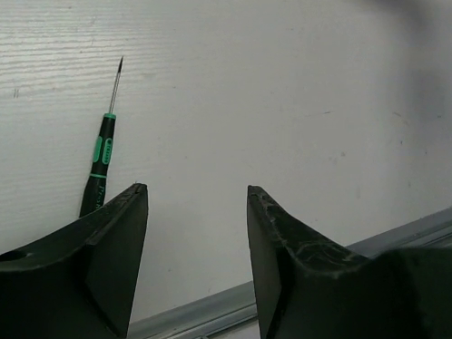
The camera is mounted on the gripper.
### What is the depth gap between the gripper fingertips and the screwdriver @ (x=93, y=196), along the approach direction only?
Around 0.066 metres

